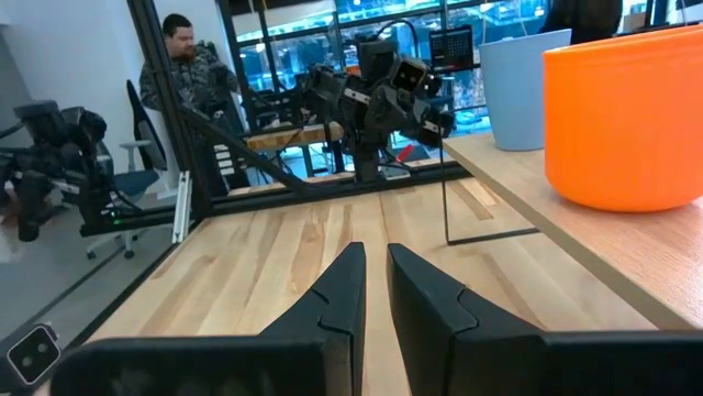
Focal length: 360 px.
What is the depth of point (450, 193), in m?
0.673
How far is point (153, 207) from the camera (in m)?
0.843
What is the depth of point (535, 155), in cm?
32.5
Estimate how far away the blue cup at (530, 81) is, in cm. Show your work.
Actual size ~ 10.1 cm
Edges: (524, 38), (540, 148)
Size in pixels = sqrt((540 - 524)**2 + (148 - 38)**2) = 111 px
Distance = focal length * actual size / size in pixels = 360 * 10.1 / 111 = 32.8 cm
